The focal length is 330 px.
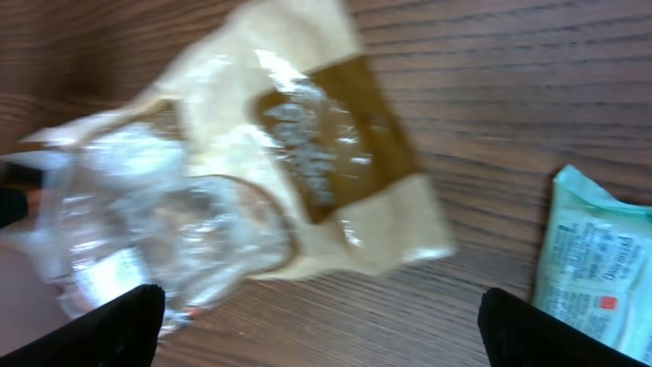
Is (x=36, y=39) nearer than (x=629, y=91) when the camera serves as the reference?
No

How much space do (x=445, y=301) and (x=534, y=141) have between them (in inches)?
3.64

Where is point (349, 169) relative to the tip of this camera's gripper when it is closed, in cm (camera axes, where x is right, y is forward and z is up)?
(1.5, 8.4, 4.2)

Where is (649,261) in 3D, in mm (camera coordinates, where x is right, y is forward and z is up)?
(119, 119, -29)

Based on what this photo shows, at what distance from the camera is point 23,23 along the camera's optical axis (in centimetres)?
28.6

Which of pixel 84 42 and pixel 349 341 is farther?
pixel 84 42

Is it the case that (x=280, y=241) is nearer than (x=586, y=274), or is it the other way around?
(x=586, y=274)

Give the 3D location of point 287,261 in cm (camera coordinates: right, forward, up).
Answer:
(-2.2, 20.8, -5.0)

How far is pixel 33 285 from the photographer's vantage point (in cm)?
36.8

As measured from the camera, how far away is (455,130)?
160mm

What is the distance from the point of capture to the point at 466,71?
154 mm

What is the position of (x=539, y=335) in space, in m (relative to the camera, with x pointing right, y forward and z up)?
(0.046, 0.069, -0.032)

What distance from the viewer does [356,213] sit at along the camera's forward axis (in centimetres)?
18.4

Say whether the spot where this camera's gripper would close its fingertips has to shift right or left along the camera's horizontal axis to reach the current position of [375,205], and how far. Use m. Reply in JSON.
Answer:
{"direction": "right", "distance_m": 0.029}

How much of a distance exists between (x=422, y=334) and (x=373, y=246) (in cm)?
5.8

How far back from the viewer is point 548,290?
0.139 m

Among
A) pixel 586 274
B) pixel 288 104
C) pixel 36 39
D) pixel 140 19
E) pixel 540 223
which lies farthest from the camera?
pixel 36 39

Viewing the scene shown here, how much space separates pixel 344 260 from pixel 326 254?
0.038 feet

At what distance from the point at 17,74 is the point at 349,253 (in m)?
0.348

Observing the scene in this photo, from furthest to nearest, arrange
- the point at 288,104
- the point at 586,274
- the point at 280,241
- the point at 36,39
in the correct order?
the point at 36,39 → the point at 280,241 → the point at 288,104 → the point at 586,274

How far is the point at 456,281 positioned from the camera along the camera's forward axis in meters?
0.173

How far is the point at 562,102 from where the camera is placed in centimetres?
14.1

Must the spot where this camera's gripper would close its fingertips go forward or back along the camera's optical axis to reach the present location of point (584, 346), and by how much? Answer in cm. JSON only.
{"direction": "back", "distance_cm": 3.4}

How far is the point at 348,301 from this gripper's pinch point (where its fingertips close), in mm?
115

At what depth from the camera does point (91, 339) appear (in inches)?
2.64

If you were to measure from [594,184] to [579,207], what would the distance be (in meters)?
0.011

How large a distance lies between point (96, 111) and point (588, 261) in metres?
0.332
